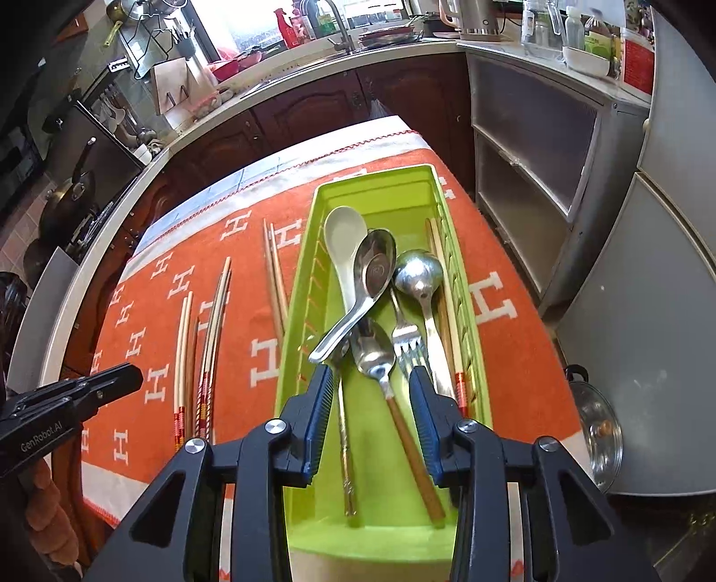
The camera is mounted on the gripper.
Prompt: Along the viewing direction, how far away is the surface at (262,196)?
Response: Close to 14.7 in.

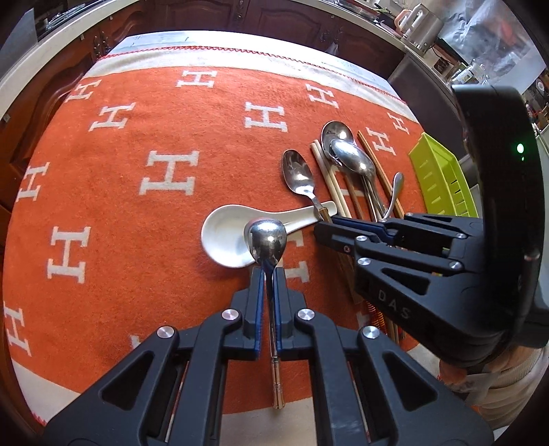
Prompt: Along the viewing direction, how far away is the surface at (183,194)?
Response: Close to 6.2 in.

